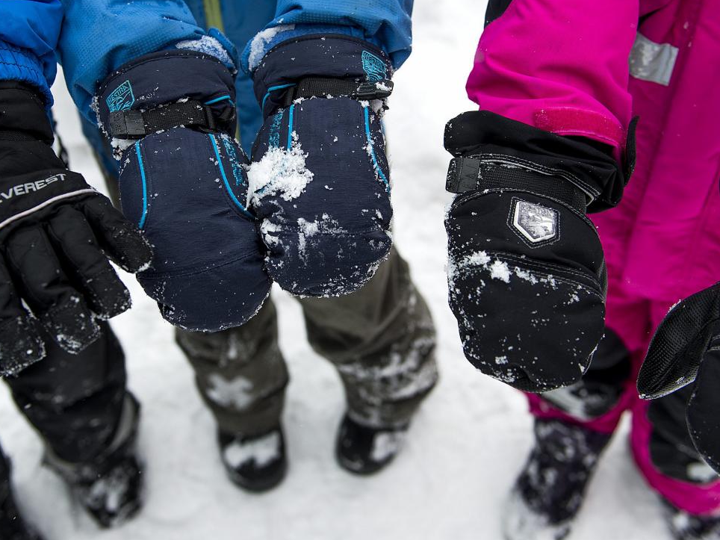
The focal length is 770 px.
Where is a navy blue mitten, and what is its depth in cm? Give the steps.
Pixel: (187, 187)
Endpoints: (152, 54), (221, 329)
Span in pixels = √((221 − 152)² + (329 − 54)²) = 284 px
Physical span ≈ 19.2 cm
Distance from the camera = focal length × physical span / span in pixels = 770 × 19.2 / 284 = 52.1 cm
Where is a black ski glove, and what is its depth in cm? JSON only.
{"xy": [21, 223], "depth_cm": 47.9}
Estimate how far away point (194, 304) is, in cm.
50.7
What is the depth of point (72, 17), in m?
0.56
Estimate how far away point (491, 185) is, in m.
0.50
